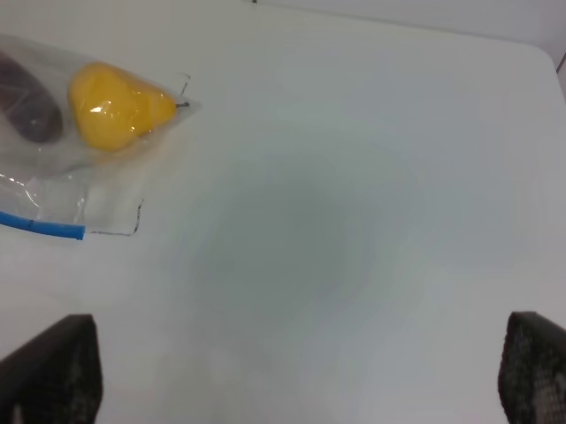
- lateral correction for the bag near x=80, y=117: 185 millimetres to the left
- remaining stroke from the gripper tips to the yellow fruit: 388 millimetres
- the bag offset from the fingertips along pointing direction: 384 millimetres
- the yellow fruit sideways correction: 152 millimetres to the left
